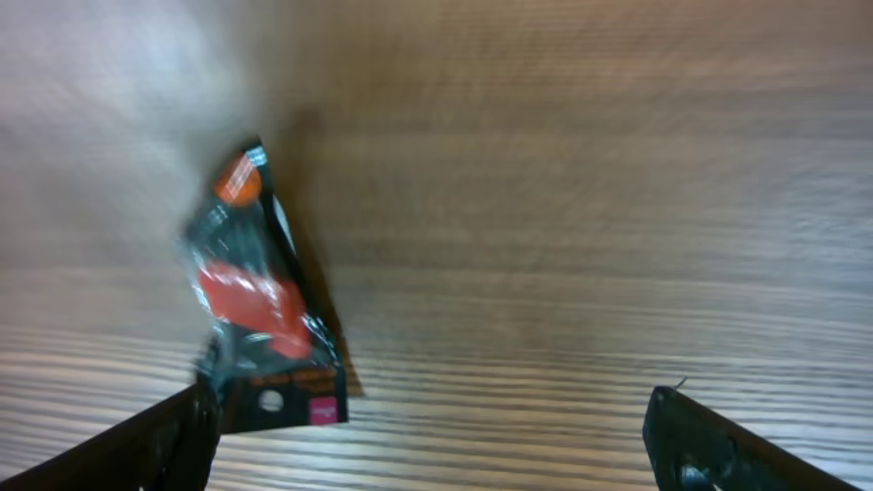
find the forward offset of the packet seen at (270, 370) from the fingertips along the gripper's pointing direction 4.0 in
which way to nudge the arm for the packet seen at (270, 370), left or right Left
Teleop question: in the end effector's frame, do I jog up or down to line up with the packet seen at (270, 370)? Down
